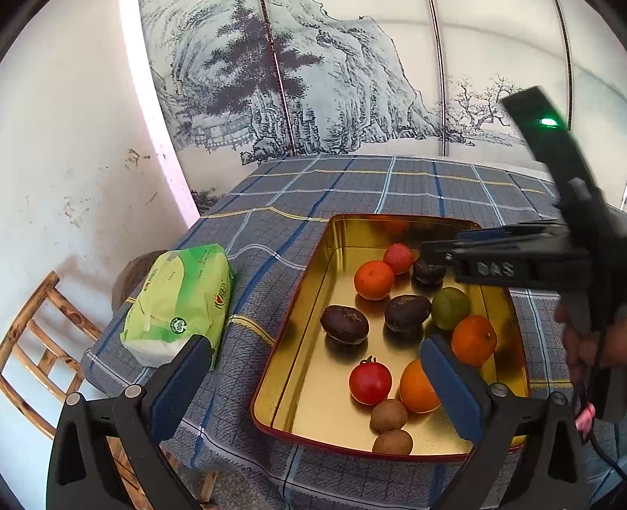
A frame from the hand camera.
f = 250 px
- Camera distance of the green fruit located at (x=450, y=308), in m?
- 0.183 m
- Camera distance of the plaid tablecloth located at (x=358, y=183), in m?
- 0.479 m
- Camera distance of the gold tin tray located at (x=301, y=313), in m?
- 0.205 m
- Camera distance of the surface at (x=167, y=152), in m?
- 0.848 m
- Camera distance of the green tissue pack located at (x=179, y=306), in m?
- 0.201 m
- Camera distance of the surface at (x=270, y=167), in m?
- 0.659 m
